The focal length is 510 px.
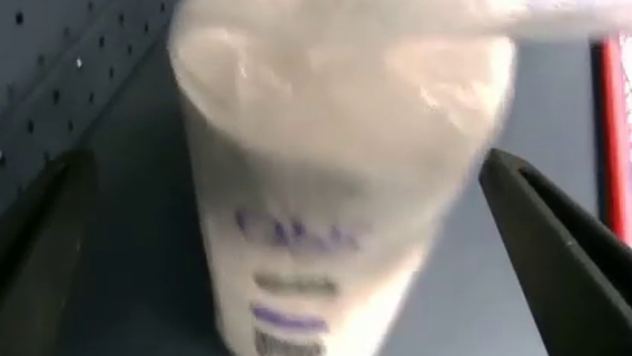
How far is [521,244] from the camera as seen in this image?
4.42 inches

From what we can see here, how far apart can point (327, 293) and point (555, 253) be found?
57mm

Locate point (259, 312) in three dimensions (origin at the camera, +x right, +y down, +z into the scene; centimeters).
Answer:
(-1.7, 4.0, 15.1)

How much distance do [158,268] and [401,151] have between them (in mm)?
194

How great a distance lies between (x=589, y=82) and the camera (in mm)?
325

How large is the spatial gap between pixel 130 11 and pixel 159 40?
32 millimetres

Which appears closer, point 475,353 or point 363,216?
point 363,216

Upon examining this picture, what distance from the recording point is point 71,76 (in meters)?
0.294

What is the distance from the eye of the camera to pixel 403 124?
0.095 meters

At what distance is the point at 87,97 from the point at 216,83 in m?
0.242

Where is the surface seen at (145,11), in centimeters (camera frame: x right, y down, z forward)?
(-12.0, -11.7, 34.7)

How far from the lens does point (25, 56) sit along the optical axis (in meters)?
0.263

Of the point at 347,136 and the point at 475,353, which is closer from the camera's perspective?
the point at 347,136

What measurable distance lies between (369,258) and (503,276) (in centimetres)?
14.1

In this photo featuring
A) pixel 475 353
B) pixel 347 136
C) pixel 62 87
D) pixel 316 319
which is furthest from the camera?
pixel 62 87

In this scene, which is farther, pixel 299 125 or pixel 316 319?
pixel 316 319

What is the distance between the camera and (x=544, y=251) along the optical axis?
10.4cm

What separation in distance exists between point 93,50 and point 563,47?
29.5 cm

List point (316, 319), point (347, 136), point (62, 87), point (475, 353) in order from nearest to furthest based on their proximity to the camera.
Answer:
1. point (347, 136)
2. point (316, 319)
3. point (475, 353)
4. point (62, 87)

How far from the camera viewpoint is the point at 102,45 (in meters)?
0.315

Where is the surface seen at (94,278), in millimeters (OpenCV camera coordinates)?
(-113, 51, 249)

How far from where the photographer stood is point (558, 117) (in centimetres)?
30.3

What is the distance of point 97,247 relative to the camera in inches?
10.23
